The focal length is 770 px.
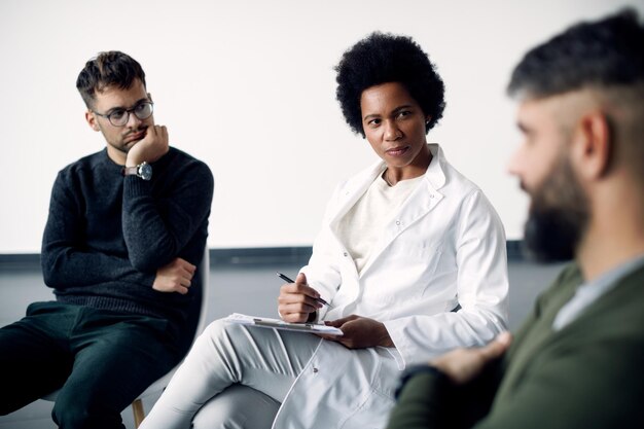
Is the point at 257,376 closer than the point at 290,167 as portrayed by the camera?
Yes

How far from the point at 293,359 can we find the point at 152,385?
23.6 inches

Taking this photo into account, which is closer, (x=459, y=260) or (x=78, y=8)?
(x=459, y=260)

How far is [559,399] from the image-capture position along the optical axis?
918mm

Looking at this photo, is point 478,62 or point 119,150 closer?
point 119,150

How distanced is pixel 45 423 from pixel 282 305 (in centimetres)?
164

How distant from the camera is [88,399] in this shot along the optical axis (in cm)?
216

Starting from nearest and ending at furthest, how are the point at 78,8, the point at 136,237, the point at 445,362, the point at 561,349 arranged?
1. the point at 561,349
2. the point at 445,362
3. the point at 136,237
4. the point at 78,8

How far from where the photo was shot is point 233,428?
78.7 inches

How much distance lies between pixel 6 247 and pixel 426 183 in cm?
574

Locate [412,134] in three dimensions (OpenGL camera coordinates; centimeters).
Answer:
(29, 25, -244)

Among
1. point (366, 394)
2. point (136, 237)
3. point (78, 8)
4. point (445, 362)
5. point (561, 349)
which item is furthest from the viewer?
point (78, 8)

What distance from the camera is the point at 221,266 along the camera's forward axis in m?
7.23

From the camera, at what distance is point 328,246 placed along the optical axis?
2.53 meters

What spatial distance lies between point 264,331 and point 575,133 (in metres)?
1.20

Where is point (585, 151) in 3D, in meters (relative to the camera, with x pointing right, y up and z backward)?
(0.36, 0.09, -1.05)

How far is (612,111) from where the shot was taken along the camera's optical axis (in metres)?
1.04

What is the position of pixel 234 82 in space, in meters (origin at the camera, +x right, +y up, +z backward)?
(-0.83, 1.24, -7.25)

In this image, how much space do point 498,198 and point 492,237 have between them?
221 inches

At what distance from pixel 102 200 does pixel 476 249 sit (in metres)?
1.38

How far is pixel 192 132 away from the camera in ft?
23.6

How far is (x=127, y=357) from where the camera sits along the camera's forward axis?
91.0 inches

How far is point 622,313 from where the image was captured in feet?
3.14
